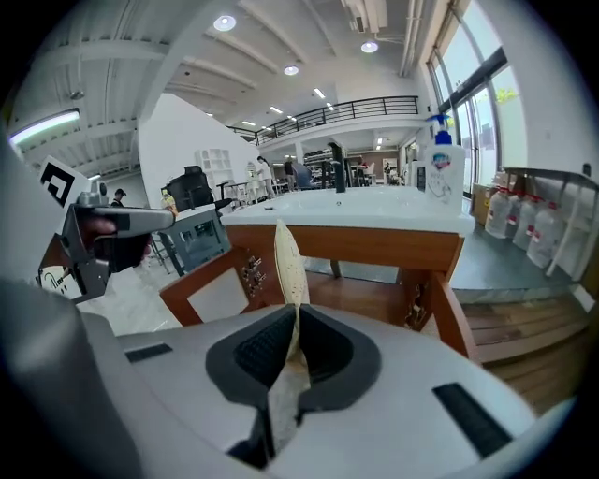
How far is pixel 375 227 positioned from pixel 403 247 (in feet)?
0.20

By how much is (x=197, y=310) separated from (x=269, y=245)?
0.28m

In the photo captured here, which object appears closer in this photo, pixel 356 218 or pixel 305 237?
pixel 356 218

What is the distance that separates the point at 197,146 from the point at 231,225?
4200mm

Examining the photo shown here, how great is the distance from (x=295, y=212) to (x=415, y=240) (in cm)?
23.0

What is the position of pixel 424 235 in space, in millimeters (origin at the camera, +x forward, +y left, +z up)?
(187, -202, 4)

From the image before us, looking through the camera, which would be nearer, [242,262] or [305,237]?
[305,237]

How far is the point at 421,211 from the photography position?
197 millimetres

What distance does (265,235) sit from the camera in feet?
1.14

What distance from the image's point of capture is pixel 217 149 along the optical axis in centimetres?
335.1

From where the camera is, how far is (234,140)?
3.95 metres

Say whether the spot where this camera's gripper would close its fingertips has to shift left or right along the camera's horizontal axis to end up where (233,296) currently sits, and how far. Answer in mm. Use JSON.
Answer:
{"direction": "left", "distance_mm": 214}

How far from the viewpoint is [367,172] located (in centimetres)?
296.1

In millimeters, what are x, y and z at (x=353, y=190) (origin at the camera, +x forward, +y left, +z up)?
(541, -214, 192)

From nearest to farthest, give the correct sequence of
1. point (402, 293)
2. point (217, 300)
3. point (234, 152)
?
point (217, 300) → point (402, 293) → point (234, 152)

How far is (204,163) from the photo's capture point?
3.05 metres

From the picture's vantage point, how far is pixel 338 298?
19.04 inches

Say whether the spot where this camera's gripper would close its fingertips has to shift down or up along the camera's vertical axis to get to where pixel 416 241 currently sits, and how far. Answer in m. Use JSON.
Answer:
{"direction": "up", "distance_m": 0.046}

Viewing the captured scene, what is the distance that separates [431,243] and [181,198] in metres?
2.91

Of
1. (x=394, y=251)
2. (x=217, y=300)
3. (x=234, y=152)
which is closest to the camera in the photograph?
(x=394, y=251)

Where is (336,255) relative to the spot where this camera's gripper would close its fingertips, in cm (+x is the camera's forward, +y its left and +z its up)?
(17.3, -7.9, 1.6)

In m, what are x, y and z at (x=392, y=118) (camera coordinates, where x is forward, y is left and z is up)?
(3.638, -3.310, 4.305)

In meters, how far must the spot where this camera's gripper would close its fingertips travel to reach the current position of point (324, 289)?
0.47

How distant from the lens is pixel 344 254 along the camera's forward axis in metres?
0.27

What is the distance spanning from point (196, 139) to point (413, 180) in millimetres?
7249

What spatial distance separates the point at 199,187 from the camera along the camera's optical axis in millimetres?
1636

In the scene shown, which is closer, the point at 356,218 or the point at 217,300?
the point at 356,218
